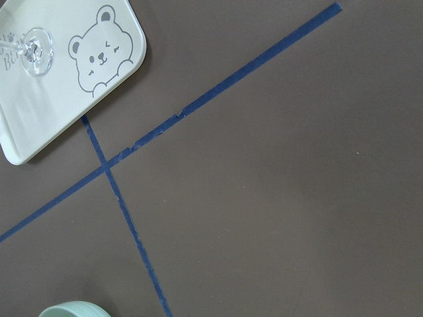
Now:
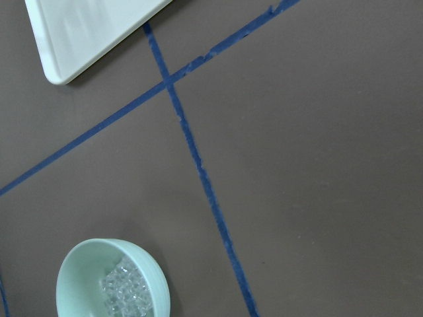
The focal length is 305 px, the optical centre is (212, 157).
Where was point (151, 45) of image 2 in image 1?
[89, 134]
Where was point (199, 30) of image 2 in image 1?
[125, 125]
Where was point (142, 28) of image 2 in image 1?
[80, 120]
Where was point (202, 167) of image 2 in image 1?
[138, 239]
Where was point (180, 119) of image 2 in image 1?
[118, 198]
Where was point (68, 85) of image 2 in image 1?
[27, 163]
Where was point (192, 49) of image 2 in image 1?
[121, 141]
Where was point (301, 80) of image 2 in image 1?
[203, 174]
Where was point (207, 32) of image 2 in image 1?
[131, 128]
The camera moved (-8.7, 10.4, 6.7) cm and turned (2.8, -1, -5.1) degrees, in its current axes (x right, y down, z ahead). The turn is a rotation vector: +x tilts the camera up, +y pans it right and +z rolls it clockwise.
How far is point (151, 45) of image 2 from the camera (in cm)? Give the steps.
Match in image 1: (89, 134)
Lens distortion: small
Corrected for the turn = (89, 134) rotated by (-2.8, 1, 5.1) degrees = (97, 139)
Shift in y = 139 - 45 = 94 px
Pixels from centre = 139 - 157 = -18 px
Depth = (focal length × move down - pixels from centre × move ahead) / shift = (305 × 10.4 - (-18) × 6.7) / 94 = (3172 - (-120.6)) / 94 = 3292.6 / 94 = 35.0 cm
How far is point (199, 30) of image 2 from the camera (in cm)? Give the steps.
Match in image 1: (125, 125)
Lens distortion: small
Corrected for the turn = (125, 125) rotated by (-2.8, 1, 5.1) degrees = (134, 133)
Shift in y = 133 - 30 = 103 px
Pixels from centre = 133 - 157 = -24 px
Depth = (focal length × move down - pixels from centre × move ahead) / shift = (305 × 10.4 - (-24) × 6.7) / 103 = (3172 - (-160.8)) / 103 = 3332.8 / 103 = 32.4 cm
